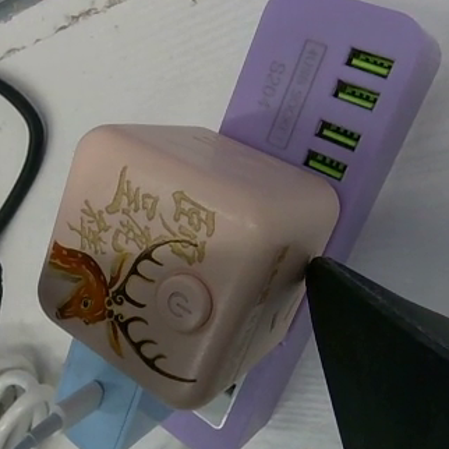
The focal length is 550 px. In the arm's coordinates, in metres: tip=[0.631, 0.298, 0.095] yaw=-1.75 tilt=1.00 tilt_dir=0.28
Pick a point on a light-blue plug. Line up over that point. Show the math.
Light-blue plug: pixel (99, 413)
Where the gripper would land: (153, 271)
Error right in the image ≈ -0.019 m
Error up in the image ≈ -0.044 m
Image right, in the arm's axes = (cos(yaw), sin(yaw)) = (cos(-1.75), sin(-1.75)) = (-0.178, -0.984)
Image up, in the arm's axes = (-sin(yaw), cos(yaw)) = (0.984, -0.178)
Move = error right · image right + error up · image up = -0.019 · (-0.178, -0.984) + (-0.044) · (0.984, -0.178) = (-0.040, 0.027) m
Goal = tip + move = (0.631, 0.298) + (-0.040, 0.027) = (0.591, 0.325) m
Distance to move = √((-0.040)² + 0.027²) = 0.048 m
Lined up before moving (within 0.02 m)? 0.048 ≥ 0.02, so no
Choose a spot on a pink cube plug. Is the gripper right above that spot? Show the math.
Pink cube plug: pixel (181, 268)
Where the gripper would land: (153, 271)
Error right in the image ≈ 0.021 m
Error up in the image ≈ 0.004 m
Image right, in the arm's axes = (cos(yaw), sin(yaw)) = (cos(-1.75), sin(-1.75)) = (-0.178, -0.984)
Image up, in the arm's axes = (-sin(yaw), cos(yaw)) = (0.984, -0.178)
Move = error right · image right + error up · image up = 0.021 · (-0.178, -0.984) + 0.004 · (0.984, -0.178) = (0.000, -0.021) m
Goal = tip + move = (0.631, 0.298) + (0.000, -0.021) = (0.631, 0.277) m
Distance to move = √(0.000² + (-0.021)²) = 0.021 m
Lined up (within 0.02 m)? 0.021 ≥ 0.02, so no
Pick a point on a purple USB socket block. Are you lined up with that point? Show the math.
Purple USB socket block: pixel (335, 99)
Where the gripper would land: (153, 271)
Error right in the image ≈ 0.037 m
Error up in the image ≈ 0.047 m
Image right, in the arm's axes = (cos(yaw), sin(yaw)) = (cos(-1.75), sin(-1.75)) = (-0.178, -0.984)
Image up, in the arm's axes = (-sin(yaw), cos(yaw)) = (0.984, -0.178)
Move = error right · image right + error up · image up = 0.037 · (-0.178, -0.984) + 0.047 · (0.984, -0.178) = (0.040, -0.045) m
Goal = tip + move = (0.631, 0.298) + (0.040, -0.045) = (0.671, 0.253) m
Distance to move = √(0.040² + (-0.045)²) = 0.060 m
Lined up (within 0.02 m)? 0.060 ≥ 0.02, so no
